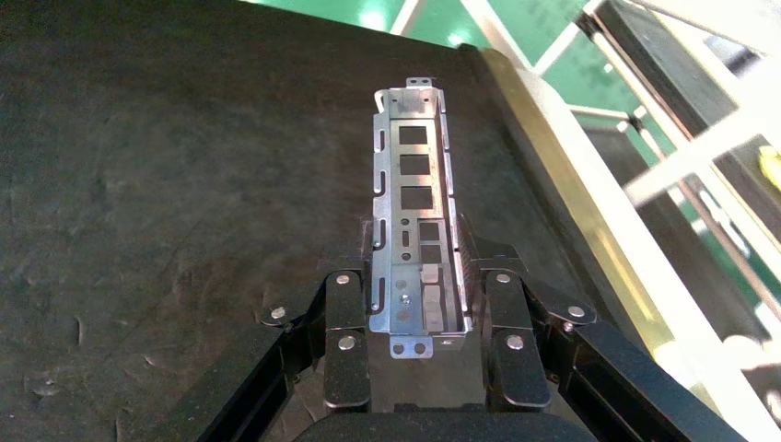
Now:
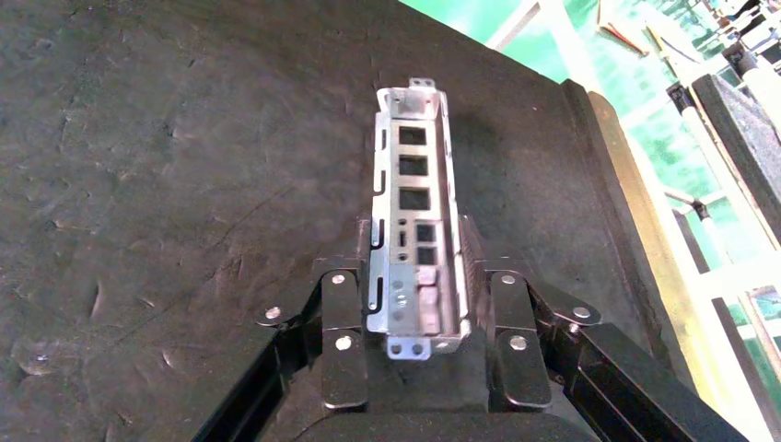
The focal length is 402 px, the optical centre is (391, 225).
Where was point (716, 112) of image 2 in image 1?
[620, 32]
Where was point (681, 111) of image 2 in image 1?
[591, 38]
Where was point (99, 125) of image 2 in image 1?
[40, 194]
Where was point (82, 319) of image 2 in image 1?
[72, 347]
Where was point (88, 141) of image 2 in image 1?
[35, 209]
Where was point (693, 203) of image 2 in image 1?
[630, 119]
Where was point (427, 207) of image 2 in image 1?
moved
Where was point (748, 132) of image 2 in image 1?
[651, 44]
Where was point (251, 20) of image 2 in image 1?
[150, 68]
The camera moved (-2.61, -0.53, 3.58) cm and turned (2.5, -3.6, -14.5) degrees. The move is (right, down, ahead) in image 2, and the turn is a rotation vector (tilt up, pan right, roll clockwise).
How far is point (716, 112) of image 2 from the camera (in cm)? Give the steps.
In image 1: (620, 32)
Lens distortion: small
Corrected for the turn = (620, 32) rotated by (-2.5, 3.6, 14.5) degrees = (691, 113)
Disparity in x = 691 − 716 = -25 px
Pixels from centre = 691 − 391 = 300 px
Depth = (focal length × move right − pixels from centre × move ahead) / disparity = (402 × (-2.61) − 300 × 3.58) / (-25) = (-1049.22 − 1074) / (-25) = -2123.22 / (-25) = 84.9 cm
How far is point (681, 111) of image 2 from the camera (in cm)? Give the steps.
In image 1: (591, 38)
Lens distortion: small
Corrected for the turn = (591, 38) rotated by (-2.5, 3.6, 14.5) degrees = (659, 112)
Disparity in x = 659 − 681 = -22 px
Pixels from centre = 659 − 391 = 268 px
Depth = (focal length × move right − pixels from centre × move ahead) / disparity = (402 × (-2.61) − 268 × 3.58) / (-22) = (-1049.22 − 959.44) / (-22) = -2008.66 / (-22) = 91.3 cm
